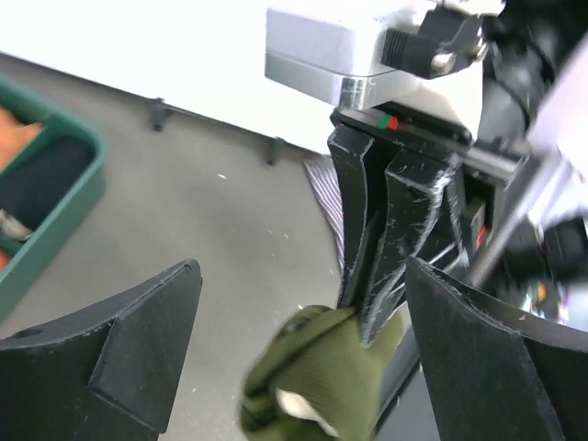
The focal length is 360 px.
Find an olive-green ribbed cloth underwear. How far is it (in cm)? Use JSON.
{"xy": [317, 360], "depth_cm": 18.1}
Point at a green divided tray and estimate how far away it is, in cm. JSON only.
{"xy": [33, 254], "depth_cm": 30.3}
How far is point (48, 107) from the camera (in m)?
0.32
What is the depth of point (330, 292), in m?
0.44
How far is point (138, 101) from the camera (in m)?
0.43
